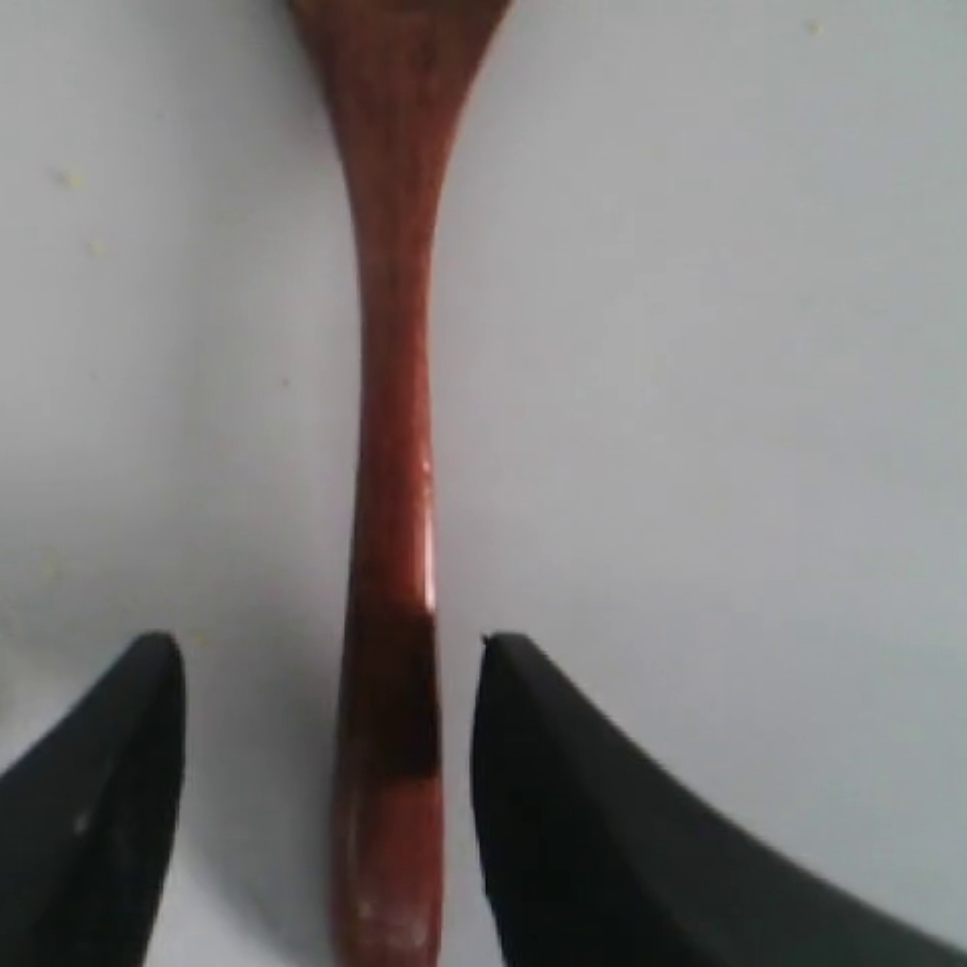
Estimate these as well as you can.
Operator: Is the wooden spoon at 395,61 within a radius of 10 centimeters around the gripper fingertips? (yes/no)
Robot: Yes
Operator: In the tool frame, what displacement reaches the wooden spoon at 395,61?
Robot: Right 0.7 centimeters, then up 7.3 centimeters, then forward 2.6 centimeters
